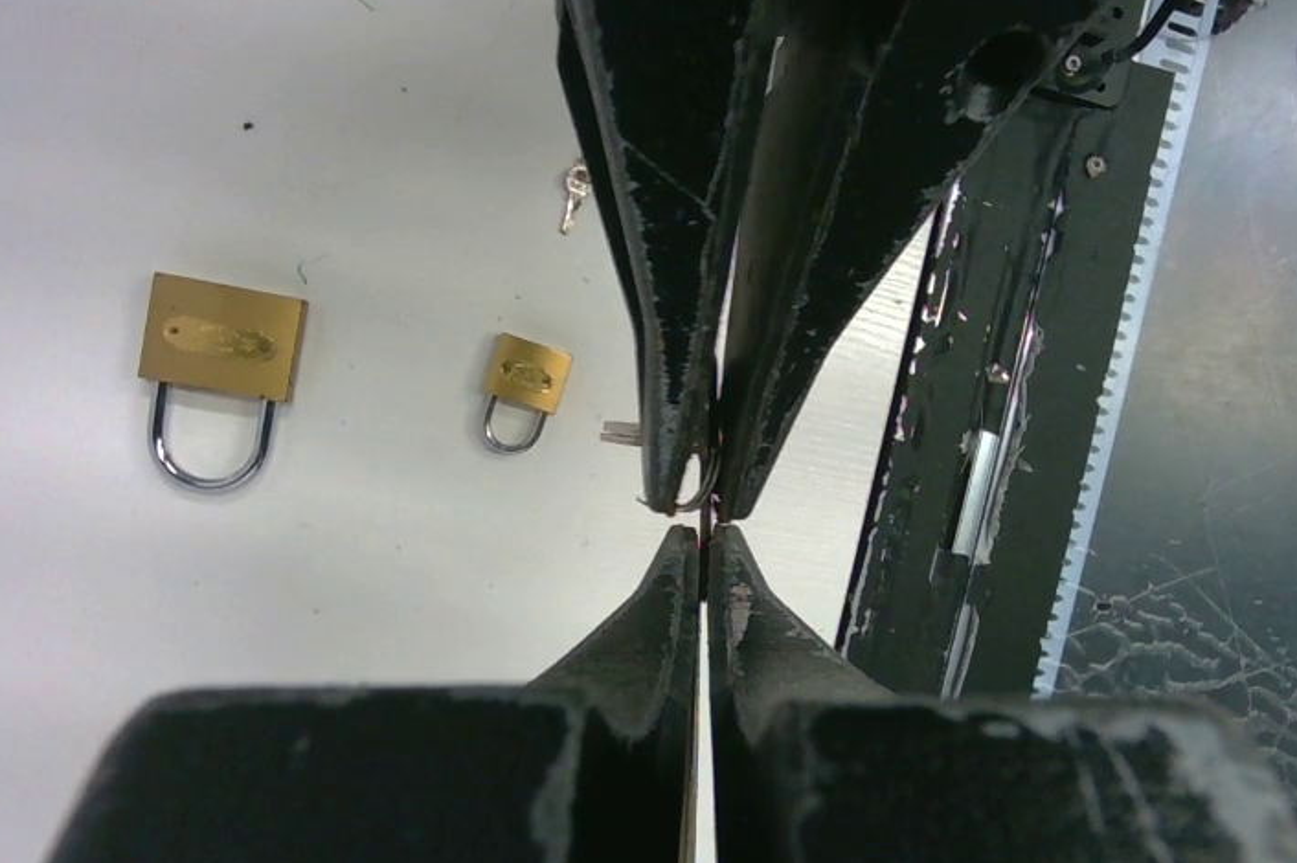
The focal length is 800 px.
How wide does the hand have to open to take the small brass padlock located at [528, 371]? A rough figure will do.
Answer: It's about 4 centimetres across.
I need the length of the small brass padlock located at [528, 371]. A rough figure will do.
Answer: Looks like 6 centimetres.
